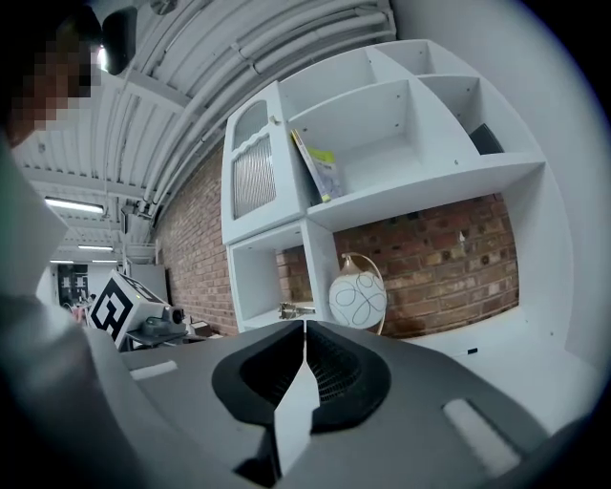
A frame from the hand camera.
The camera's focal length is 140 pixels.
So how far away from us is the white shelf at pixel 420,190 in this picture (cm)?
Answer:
26.1cm
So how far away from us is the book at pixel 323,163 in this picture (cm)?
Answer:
44.8cm
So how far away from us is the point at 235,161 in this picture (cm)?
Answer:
45.1cm
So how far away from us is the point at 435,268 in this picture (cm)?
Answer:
41.8cm
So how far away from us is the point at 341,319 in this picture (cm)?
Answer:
27.8cm
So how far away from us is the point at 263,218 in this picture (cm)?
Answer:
35.8cm
